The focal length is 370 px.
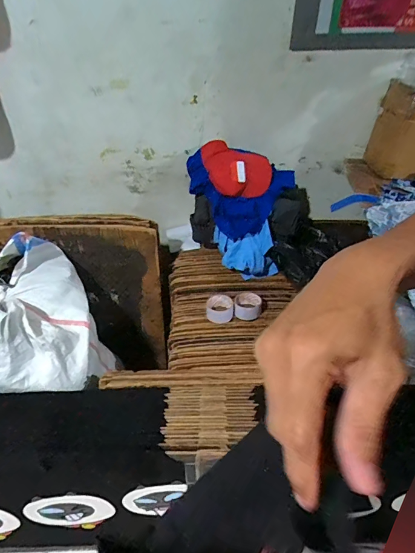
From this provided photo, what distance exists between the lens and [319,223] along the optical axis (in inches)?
59.33

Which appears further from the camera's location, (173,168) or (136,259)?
(173,168)

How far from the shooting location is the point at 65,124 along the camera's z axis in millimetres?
1316

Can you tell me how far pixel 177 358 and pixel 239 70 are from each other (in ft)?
3.119

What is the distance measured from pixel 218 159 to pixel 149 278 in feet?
1.553

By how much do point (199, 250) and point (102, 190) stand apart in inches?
17.91

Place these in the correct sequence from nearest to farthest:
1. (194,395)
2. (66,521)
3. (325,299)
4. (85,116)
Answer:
(325,299)
(194,395)
(66,521)
(85,116)

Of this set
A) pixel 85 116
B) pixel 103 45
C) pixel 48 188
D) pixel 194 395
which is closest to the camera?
pixel 194 395

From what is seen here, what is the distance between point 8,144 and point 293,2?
107.5 cm

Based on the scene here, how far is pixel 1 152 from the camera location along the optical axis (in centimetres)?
137.7

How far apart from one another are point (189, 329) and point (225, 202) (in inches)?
17.87

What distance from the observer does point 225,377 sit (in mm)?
964

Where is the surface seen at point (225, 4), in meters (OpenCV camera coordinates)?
(0.053, -0.804, 1.094)

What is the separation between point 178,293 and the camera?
1276 mm

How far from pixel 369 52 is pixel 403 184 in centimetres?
42.8

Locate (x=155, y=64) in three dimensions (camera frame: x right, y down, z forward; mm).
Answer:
(-172, -697, 1216)

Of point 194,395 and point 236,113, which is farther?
point 236,113

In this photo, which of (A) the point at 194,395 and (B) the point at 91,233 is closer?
(A) the point at 194,395

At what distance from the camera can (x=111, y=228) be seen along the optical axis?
1204 millimetres

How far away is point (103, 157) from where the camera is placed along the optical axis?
54.73 inches

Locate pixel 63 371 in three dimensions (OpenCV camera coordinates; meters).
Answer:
(-0.372, 0.246, 0.953)

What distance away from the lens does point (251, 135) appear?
142.3cm

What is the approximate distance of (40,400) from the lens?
942 mm
